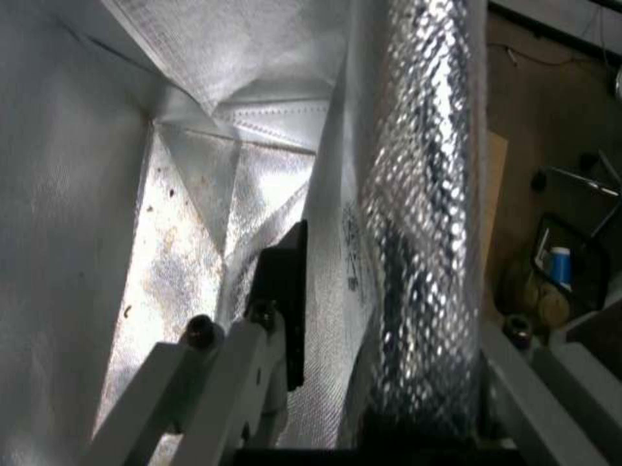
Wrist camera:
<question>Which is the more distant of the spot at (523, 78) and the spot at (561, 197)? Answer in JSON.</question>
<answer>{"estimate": "spot at (523, 78)"}</answer>
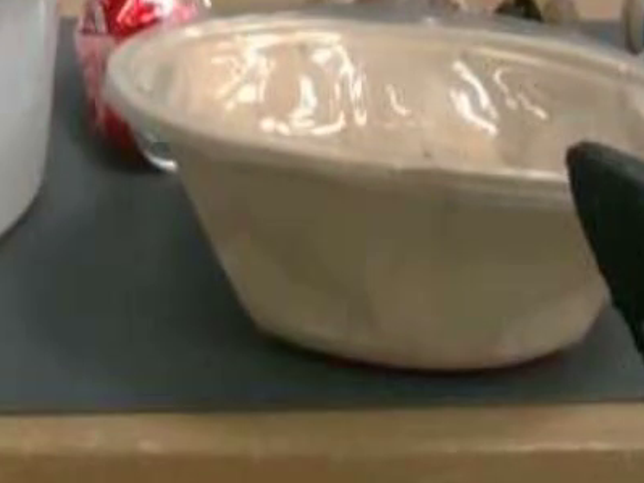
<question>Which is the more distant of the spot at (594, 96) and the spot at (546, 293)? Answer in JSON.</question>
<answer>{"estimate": "spot at (594, 96)"}</answer>
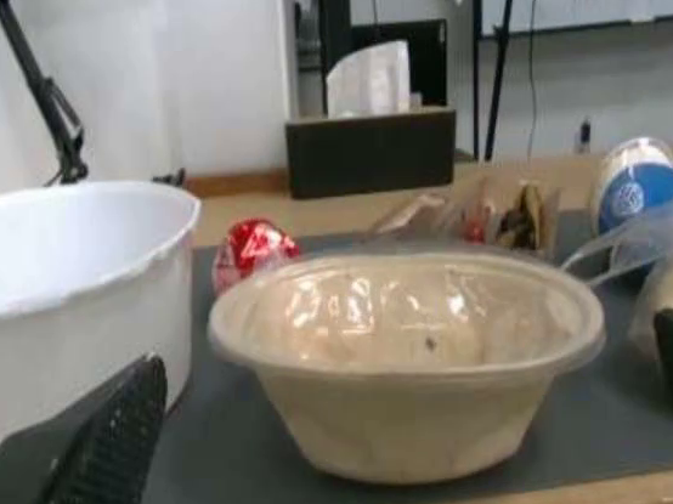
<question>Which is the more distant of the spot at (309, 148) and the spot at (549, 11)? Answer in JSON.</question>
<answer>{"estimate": "spot at (549, 11)"}</answer>
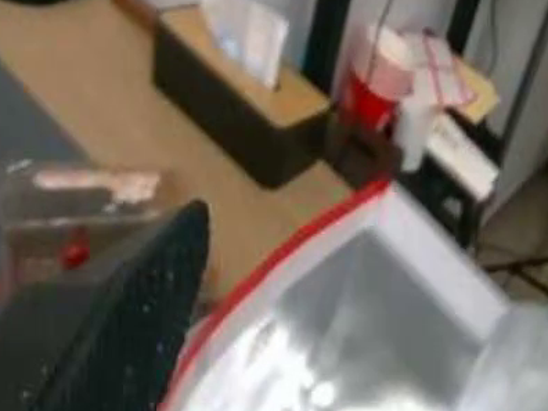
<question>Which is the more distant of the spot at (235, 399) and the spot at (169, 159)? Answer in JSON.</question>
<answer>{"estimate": "spot at (169, 159)"}</answer>
